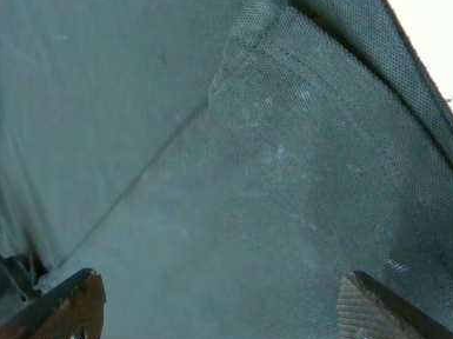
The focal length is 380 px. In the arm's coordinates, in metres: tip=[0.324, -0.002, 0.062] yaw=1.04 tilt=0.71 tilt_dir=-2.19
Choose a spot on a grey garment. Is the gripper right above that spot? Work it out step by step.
Grey garment: at (282, 177)
Going straight down, the gripper lands at: (346, 188)
Error right in the image ≈ -0.029 m
Error up in the image ≈ -0.004 m
Image right, in the arm's axes = (cos(yaw), sin(yaw)) = (cos(1.04), sin(1.04)) = (0.506, 0.862)
Image up, in the arm's axes = (-sin(yaw), cos(yaw)) = (-0.862, 0.506)
Move = error right × image right + error up × image up = -0.029 × (0.506, 0.862) + (-0.004) × (-0.862, 0.506) = (-0.011, -0.027) m
Goal = tip + move = (0.324, -0.002) + (-0.011, -0.027) = (0.313, -0.029) m
Length of the move = √((-0.011)² + (-0.027)²) = 0.029 m
Lined up (within 0.02 m)? 0.029 ≥ 0.02, so no
